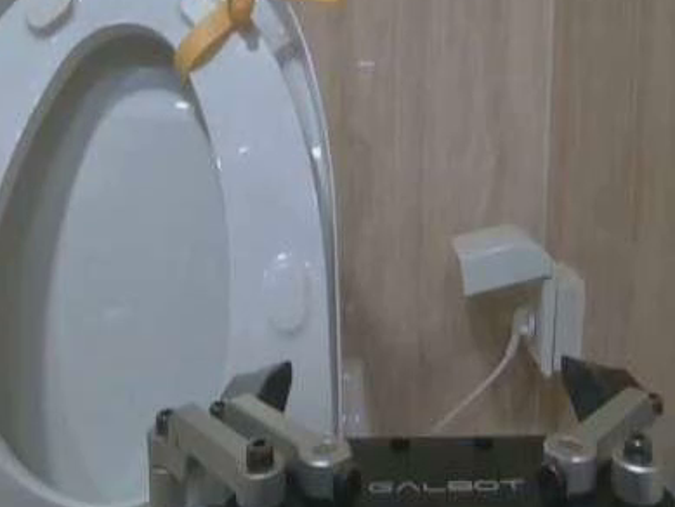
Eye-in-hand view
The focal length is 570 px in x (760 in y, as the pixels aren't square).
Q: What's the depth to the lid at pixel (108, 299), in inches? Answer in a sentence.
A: From the viewpoint of this photo, the lid at pixel (108, 299) is 21.1 inches away.
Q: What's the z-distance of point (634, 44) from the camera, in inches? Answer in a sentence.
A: The distance from the camera to point (634, 44) comes out to 21.1 inches.
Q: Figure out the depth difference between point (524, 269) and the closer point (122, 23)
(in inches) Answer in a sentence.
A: In this image, point (524, 269) is behind point (122, 23) by roughly 4.8 inches.
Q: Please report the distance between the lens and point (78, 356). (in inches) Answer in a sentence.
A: The camera is separated from point (78, 356) by 20.9 inches.
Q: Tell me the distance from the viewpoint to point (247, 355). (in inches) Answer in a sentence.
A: As far as I can tell, point (247, 355) is 18.0 inches from the camera.
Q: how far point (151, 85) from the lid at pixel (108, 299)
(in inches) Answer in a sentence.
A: The lid at pixel (108, 299) lies at a distance from point (151, 85) of about 5.9 inches.
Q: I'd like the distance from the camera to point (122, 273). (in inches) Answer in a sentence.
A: The range from the camera to point (122, 273) is 21.1 inches.
